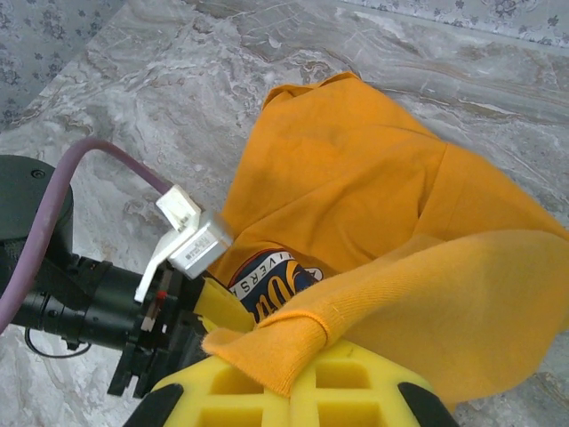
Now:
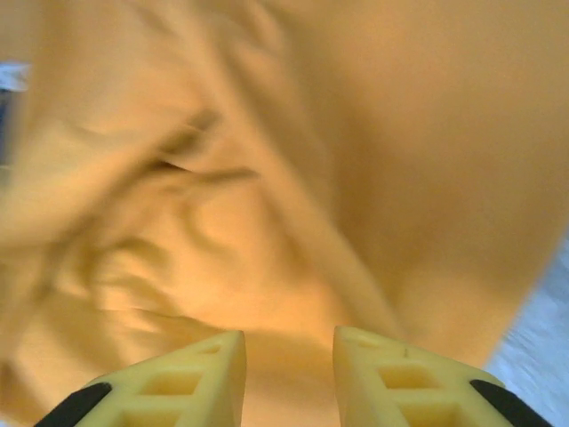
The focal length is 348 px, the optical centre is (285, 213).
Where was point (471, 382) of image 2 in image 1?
on the gripper
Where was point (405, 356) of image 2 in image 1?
on the gripper
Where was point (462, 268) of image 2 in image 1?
out of view
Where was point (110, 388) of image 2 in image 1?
on the gripper
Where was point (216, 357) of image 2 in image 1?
on the gripper
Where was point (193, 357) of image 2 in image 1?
on the gripper
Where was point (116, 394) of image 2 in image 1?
on the gripper
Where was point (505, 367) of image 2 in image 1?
out of view
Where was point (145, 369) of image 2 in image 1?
on the gripper
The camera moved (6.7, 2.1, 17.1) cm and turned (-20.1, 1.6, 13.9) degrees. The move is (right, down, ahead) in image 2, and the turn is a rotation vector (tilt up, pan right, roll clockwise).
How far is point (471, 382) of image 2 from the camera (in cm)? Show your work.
Same point in image 1: it moves with the camera, so can't triangulate
Depth by eye ≈ 6.2 cm
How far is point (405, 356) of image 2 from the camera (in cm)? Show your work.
Same point in image 1: it moves with the camera, so can't triangulate
Depth by eye ≈ 7.3 cm
